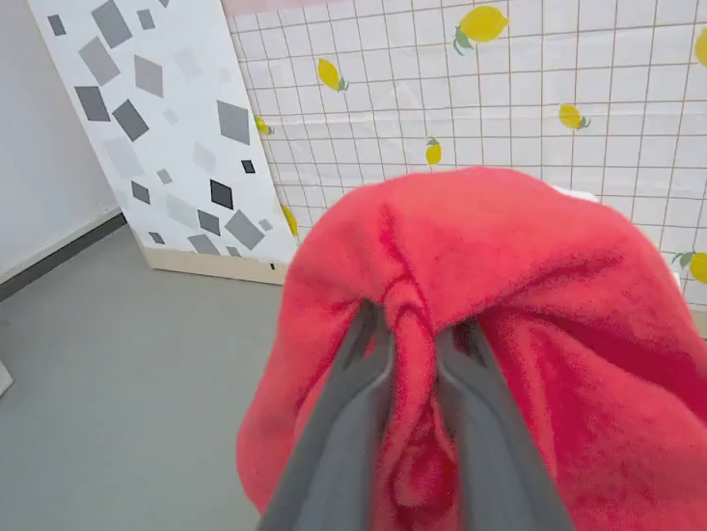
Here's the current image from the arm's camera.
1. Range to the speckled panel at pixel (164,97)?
108.0 centimeters
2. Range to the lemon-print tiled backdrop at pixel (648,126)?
69.1 centimeters
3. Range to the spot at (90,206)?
175.2 centimeters
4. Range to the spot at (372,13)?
78.7 centimeters
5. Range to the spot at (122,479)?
86.6 centimeters
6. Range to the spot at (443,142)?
85.5 centimeters
